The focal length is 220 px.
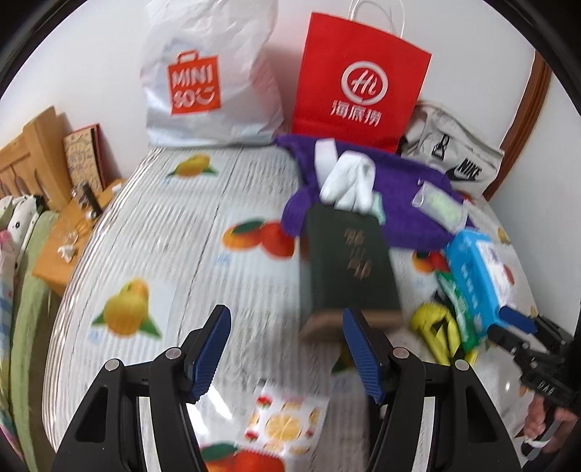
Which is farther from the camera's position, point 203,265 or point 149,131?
point 149,131

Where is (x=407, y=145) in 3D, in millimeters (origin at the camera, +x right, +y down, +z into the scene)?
(273, -244, 412)

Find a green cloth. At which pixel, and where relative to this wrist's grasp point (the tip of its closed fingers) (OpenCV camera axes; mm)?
(441,205), offset (274, -117, 190)

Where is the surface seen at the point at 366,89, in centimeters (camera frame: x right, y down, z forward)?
(14.1, -28.9, 30.1)

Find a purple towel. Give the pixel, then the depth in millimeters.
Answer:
(399, 182), 379 millimeters

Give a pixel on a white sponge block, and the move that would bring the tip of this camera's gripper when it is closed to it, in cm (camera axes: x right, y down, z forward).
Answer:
(325,154), offset (5.3, -16.8, 15.1)

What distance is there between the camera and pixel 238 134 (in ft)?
1.071

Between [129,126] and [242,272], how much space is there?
0.563 m

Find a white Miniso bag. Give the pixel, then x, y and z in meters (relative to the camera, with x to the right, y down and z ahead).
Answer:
(211, 76), at (-0.105, -0.243, 0.225)

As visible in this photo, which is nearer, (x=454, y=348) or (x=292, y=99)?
(x=454, y=348)

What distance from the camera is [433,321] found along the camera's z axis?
0.193 m

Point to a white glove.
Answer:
(349, 180)

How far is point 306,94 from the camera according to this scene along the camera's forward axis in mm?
326

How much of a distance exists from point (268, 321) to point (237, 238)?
0.333ft

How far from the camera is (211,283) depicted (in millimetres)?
213

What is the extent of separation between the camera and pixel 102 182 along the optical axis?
0.489 m

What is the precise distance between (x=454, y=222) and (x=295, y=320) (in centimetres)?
31.9

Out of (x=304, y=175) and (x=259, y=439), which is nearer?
(x=259, y=439)

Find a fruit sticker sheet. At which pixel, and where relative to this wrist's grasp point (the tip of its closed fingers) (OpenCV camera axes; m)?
[287, 425], offset (0.000, 0.109, 0.015)

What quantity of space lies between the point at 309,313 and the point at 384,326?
0.200 ft

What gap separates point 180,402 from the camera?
0.169ft

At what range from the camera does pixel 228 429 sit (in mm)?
136

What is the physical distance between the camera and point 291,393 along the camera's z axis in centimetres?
16.4
